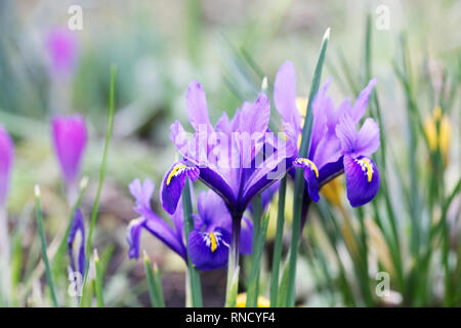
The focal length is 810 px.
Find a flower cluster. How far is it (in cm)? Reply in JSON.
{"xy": [254, 166], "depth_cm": 37.0}
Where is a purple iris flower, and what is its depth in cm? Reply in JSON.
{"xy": [331, 138], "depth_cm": 38.7}
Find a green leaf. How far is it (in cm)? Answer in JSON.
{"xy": [300, 175], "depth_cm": 37.6}
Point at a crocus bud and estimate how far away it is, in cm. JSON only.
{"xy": [69, 145], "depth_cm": 50.5}
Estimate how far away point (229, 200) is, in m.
0.370
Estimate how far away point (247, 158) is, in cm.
36.4
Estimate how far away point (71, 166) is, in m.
0.518
